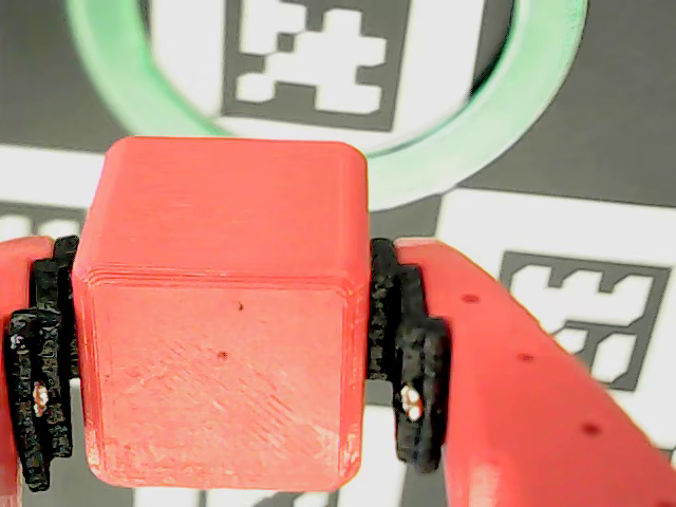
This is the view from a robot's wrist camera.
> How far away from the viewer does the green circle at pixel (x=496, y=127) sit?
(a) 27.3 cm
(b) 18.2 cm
a
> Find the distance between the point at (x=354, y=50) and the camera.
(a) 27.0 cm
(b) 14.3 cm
a
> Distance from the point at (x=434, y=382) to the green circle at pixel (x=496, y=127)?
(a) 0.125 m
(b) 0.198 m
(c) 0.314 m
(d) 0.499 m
b
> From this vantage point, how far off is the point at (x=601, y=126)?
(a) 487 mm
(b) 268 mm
b
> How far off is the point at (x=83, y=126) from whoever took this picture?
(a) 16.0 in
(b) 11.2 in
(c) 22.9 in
b
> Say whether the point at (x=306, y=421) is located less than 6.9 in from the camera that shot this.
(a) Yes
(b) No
a
